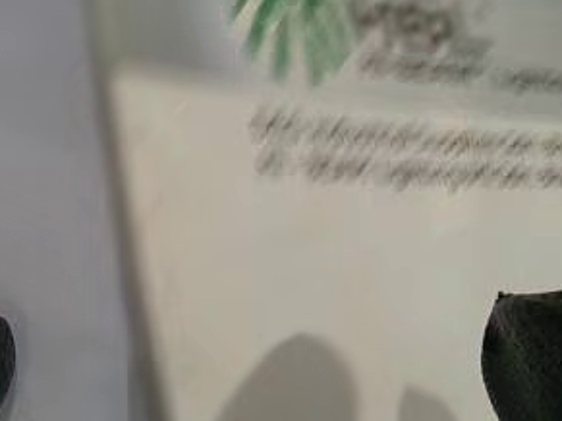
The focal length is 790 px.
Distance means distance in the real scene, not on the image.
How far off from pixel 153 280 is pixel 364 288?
0.036m

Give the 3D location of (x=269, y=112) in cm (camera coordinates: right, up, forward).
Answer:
(-0.2, 1.6, 13.5)

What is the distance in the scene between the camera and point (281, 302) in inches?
4.87

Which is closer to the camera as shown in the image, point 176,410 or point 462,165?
point 176,410

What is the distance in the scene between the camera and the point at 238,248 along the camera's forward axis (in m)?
0.124

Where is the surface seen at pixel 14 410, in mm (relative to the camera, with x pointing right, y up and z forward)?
(-37, -28, 103)

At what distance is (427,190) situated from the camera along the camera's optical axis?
0.473 ft

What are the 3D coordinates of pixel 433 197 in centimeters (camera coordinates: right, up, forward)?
(2.7, 0.2, 14.4)

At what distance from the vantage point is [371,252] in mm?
134

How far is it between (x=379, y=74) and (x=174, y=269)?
57 mm

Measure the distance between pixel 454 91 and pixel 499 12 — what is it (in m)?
0.025

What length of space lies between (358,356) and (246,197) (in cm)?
3.1

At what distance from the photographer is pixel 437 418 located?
127mm

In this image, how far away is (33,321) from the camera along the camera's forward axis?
0.109 m

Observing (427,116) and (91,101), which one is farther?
(427,116)

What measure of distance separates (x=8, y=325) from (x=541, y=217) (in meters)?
0.101

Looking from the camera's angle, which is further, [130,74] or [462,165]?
[462,165]

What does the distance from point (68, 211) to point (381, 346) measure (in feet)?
0.178

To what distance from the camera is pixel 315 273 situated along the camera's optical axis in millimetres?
128

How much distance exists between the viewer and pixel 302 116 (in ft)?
0.452

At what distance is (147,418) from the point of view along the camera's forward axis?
0.109 m
